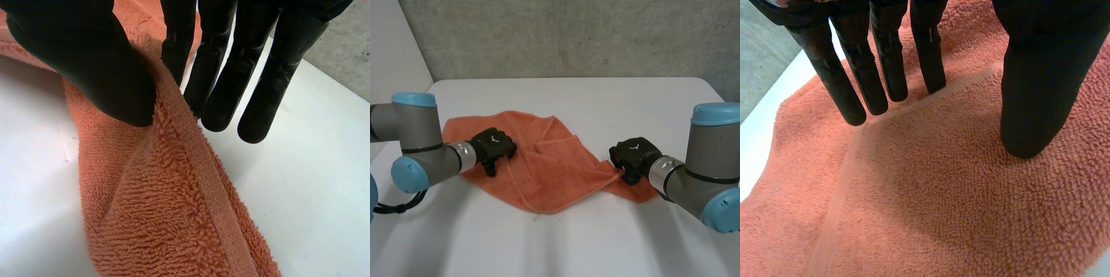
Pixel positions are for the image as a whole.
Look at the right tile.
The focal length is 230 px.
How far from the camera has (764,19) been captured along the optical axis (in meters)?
0.482

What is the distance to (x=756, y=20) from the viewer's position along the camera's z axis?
47.1 cm

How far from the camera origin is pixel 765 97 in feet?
1.578

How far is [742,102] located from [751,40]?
13.2cm

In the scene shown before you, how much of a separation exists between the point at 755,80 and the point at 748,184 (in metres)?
0.306

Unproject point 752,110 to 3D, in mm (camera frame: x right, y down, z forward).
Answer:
(-366, -62, 475)

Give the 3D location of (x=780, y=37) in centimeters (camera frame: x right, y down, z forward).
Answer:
(-32.8, -23.3, 50.8)

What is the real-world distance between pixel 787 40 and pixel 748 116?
194 mm

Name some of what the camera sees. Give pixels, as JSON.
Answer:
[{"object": "towel", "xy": [942, 191]}]

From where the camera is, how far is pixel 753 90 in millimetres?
478

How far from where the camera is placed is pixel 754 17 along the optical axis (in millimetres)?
469

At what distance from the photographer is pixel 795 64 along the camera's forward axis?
0.494m

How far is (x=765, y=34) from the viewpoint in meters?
0.486

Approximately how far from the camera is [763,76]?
489 millimetres
